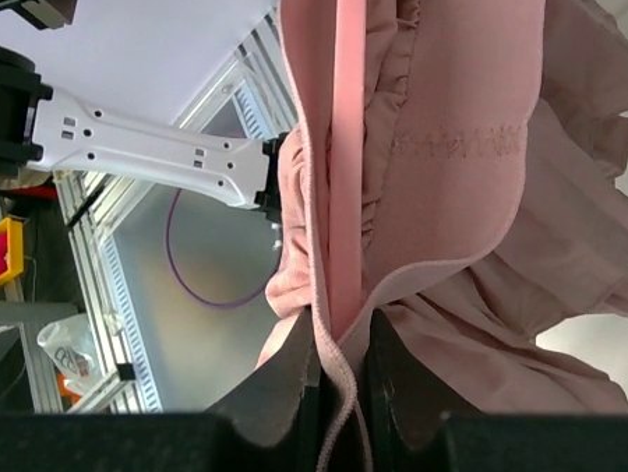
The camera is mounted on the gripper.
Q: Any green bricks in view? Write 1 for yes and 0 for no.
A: 0
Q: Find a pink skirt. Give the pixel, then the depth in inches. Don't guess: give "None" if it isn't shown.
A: (487, 115), 6 inches
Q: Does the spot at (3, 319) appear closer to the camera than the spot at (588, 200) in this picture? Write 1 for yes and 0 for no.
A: 0
